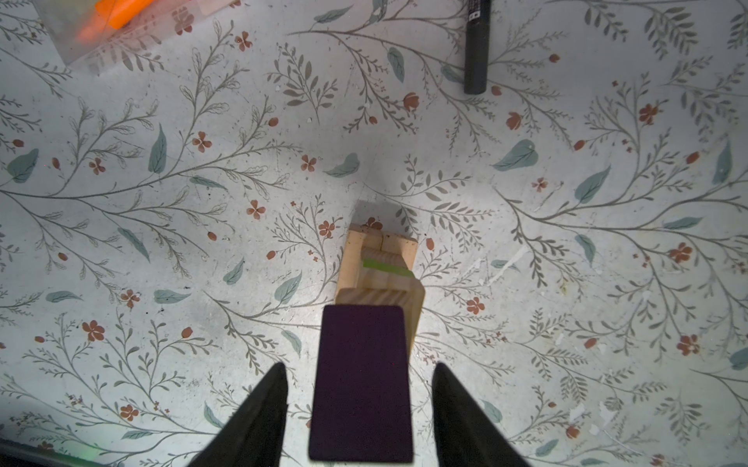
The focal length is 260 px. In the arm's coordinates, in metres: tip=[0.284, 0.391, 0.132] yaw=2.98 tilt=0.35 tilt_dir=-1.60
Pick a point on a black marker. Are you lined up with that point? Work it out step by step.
Black marker: pixel (476, 44)
Going straight down, the gripper lands at: (365, 274)
Gap right in the picture ≈ 0.076 m
Gap up in the picture ≈ 0.154 m
Picture right, in the arm's axes = (cos(yaw), sin(yaw)) = (cos(2.98), sin(2.98)) = (-0.987, 0.161)
Picture up, in the arm's axes = (-sin(yaw), cos(yaw)) = (-0.161, -0.987)
Move = gap right × picture right + gap up × picture up = 0.076 × (-0.987, 0.161) + 0.154 × (-0.161, -0.987) = (-0.100, -0.140) m
New position = tip + move = (0.284, 0.391) + (-0.100, -0.140) = (0.184, 0.251) m
Length of the move = √((-0.100)² + (-0.140)²) = 0.172 m
Lined up (within 0.02 m)? 0.172 ≥ 0.02, so no
